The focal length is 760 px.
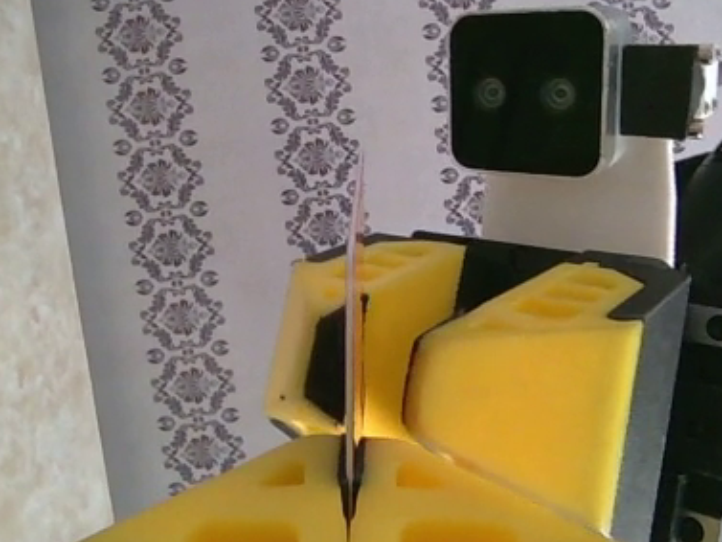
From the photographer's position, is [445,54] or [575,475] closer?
[575,475]

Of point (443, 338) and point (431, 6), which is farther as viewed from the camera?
point (431, 6)

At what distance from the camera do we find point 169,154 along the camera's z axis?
619mm

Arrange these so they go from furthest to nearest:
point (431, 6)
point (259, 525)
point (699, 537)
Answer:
1. point (431, 6)
2. point (699, 537)
3. point (259, 525)

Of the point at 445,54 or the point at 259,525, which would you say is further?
the point at 445,54

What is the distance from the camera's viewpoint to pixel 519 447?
11.9cm

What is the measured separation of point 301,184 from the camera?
626mm

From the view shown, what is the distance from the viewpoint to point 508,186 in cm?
20.3

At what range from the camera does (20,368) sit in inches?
19.19

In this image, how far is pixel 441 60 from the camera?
0.61 m

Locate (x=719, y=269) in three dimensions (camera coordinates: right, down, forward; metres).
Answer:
(0.111, -0.001, 0.235)

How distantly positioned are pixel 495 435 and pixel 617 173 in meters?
0.10

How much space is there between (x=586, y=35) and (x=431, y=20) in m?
0.46

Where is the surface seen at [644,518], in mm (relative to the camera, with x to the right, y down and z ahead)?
(52, 45, 143)

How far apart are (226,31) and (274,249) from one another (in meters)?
0.18

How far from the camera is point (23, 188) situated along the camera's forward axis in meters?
0.52

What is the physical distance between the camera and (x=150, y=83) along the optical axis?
23.99 inches

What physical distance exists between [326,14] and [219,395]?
333 millimetres

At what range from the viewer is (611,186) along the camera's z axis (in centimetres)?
18.8

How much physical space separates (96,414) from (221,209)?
8.07 inches

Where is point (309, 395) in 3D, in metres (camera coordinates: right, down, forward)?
(-0.009, 0.021, 0.130)

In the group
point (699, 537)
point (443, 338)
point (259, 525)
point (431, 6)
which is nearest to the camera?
point (259, 525)

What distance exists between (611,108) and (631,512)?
0.10 metres
